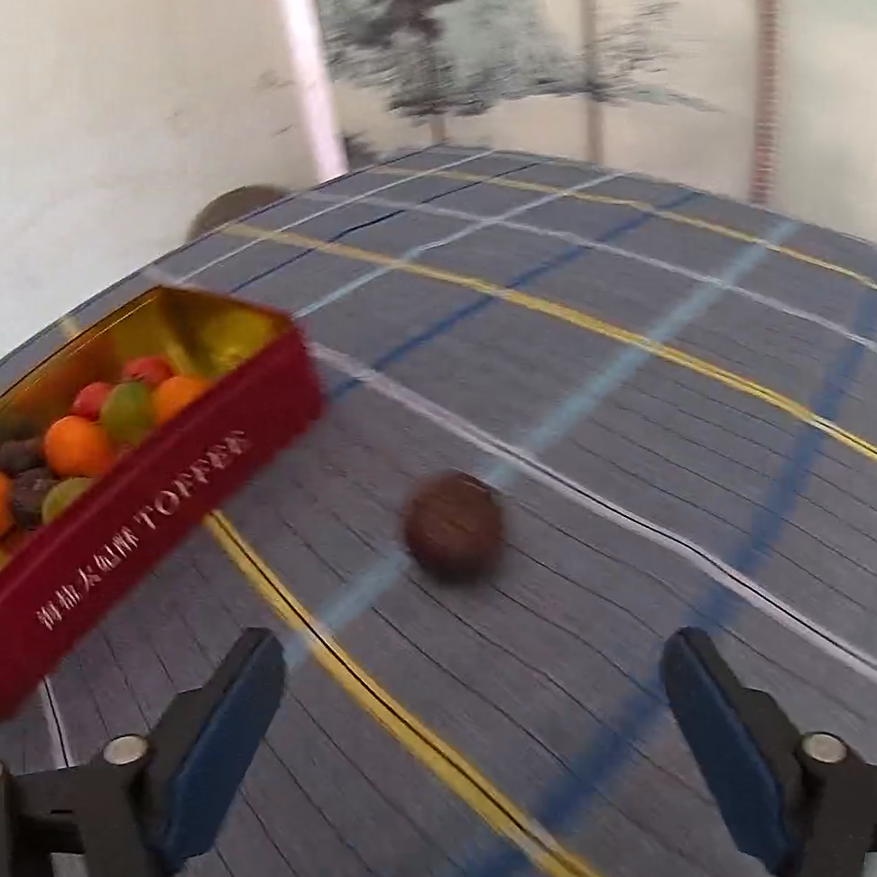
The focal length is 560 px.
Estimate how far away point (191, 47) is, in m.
1.116
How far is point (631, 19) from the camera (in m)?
0.738
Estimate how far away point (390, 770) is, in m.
0.146
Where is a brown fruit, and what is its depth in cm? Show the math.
Pixel: (455, 526)
Opposite edges: (399, 528), (505, 528)
Span in pixels = 505 − 399 = 106 px
Actual span ≈ 3.6 cm
Depth = focal length × actual span ÷ span in pixels = 560 × 3.6 ÷ 106 = 19.0 cm
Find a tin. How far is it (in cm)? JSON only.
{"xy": [116, 567], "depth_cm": 19.2}
